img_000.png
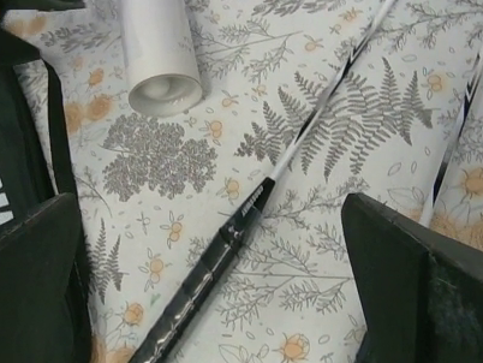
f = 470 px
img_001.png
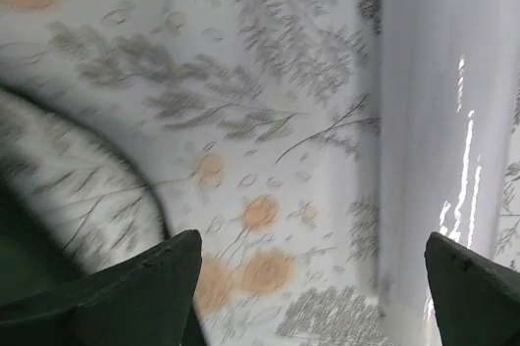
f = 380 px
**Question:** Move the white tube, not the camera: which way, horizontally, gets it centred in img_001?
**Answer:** left

